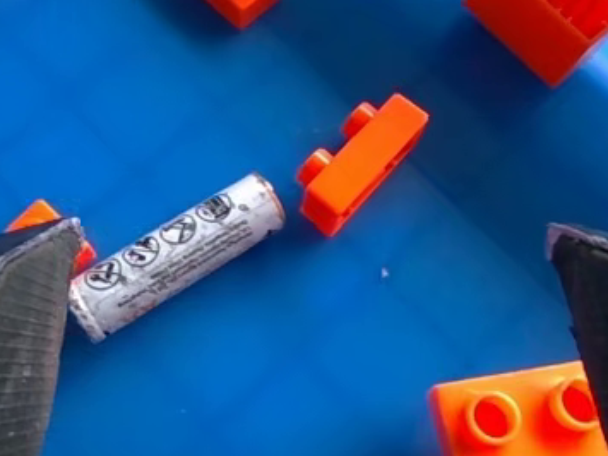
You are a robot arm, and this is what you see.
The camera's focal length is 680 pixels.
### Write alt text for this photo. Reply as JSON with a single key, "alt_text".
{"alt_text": "A worn white battery and several orange toy bricks on a blue surface, with dark gripper fingers at the left and right edges."}

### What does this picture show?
It shows a close-up of a battery and orange toy bricks on a blue surface, seen between two dark gripper fingers.

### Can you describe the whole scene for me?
A scuffed, pale cylindrical battery with a row of round warning symbols lies on a blue surface, near an orange toy brick tipped on its side. More orange bricks are partly visible around the edges of the view. Dark gripper fingers reach in from the left and right.

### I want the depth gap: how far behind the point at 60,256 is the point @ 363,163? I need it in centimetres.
Approx. 5.0 centimeters.

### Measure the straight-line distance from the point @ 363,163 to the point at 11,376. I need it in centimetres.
Approx. 8.9 centimeters.

